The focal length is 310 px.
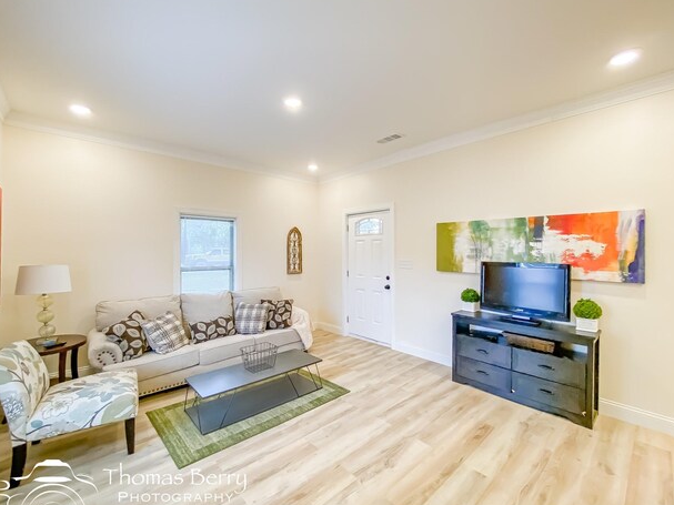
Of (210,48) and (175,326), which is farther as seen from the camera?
(175,326)

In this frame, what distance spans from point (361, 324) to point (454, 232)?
2146 millimetres

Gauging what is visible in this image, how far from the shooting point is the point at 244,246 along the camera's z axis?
4.62m

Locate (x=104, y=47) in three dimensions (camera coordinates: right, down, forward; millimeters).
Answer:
(-1557, -1378, 2028)

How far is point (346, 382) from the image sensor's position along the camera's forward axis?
132 inches

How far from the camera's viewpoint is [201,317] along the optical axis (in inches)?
148

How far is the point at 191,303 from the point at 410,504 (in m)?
3.11

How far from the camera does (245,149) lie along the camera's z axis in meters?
4.04

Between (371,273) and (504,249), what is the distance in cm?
199

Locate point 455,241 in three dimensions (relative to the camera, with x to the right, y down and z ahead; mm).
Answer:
(1418, -132, 3674)

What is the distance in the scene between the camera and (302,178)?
5.34 m

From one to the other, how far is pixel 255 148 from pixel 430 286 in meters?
2.90

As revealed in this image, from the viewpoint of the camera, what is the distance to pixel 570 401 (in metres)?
2.58

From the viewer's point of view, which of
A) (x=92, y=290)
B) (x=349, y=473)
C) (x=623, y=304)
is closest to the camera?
(x=349, y=473)

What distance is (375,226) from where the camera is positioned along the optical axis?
4.72 m

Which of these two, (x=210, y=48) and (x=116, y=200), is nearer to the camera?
(x=210, y=48)

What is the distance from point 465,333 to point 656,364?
145 centimetres

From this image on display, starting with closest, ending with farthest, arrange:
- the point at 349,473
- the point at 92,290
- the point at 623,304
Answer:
the point at 349,473 → the point at 623,304 → the point at 92,290

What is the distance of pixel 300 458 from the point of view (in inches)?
83.9

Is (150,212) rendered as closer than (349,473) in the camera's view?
No

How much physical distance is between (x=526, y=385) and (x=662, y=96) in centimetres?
264

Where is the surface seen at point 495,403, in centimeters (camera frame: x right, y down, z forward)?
(149, 141, 290)

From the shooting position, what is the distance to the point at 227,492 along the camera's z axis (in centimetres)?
184
